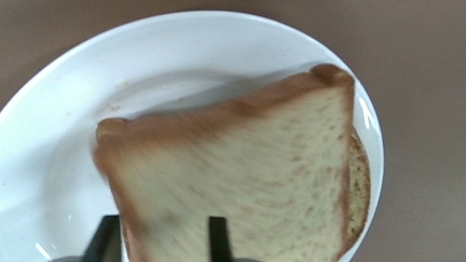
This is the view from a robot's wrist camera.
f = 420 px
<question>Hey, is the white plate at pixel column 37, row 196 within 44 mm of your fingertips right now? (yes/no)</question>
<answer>no</answer>
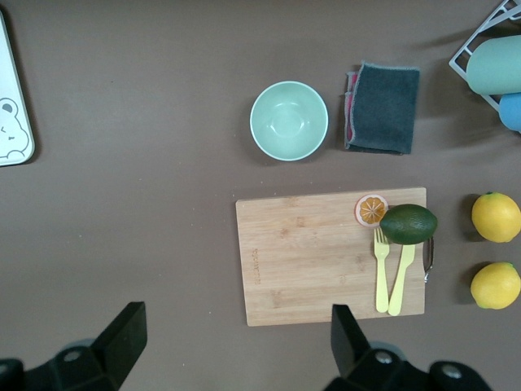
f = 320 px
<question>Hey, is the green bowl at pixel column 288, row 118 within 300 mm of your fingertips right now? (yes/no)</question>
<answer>no</answer>
